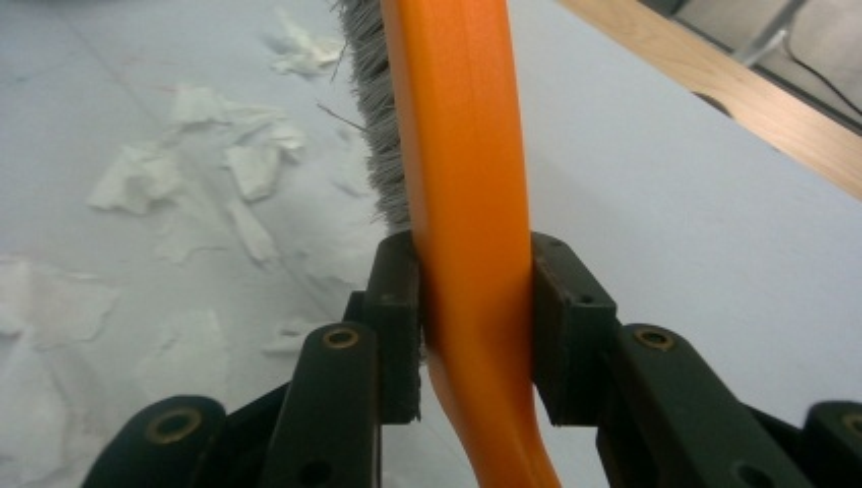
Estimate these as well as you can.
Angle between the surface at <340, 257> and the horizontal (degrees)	0
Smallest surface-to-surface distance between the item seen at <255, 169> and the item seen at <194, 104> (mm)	26
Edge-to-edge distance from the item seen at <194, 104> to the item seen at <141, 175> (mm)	21
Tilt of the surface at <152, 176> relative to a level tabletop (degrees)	5
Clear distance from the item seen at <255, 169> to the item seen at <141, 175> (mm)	24
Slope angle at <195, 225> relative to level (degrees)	5
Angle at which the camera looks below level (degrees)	61
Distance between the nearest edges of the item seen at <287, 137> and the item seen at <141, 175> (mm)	52
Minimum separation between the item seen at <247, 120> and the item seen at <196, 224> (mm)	35
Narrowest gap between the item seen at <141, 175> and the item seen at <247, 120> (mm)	31
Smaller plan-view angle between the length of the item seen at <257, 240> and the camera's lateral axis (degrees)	56
